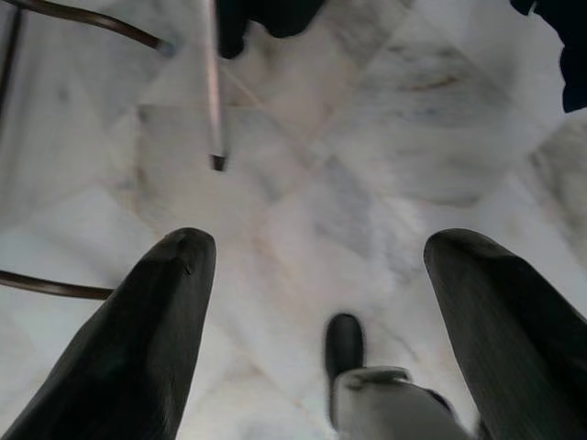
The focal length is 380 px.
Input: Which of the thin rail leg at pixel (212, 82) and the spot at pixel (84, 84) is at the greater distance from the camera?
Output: the spot at pixel (84, 84)
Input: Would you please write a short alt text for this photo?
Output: Two dark gripper fingers above a pale marble-look floor, with thin metal bars and dark fabric near the edges.
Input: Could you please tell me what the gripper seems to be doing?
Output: Reaching down toward the floor
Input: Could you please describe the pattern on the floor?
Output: The floor has a pale, marble-like pattern with grey and brownish veining and patches.
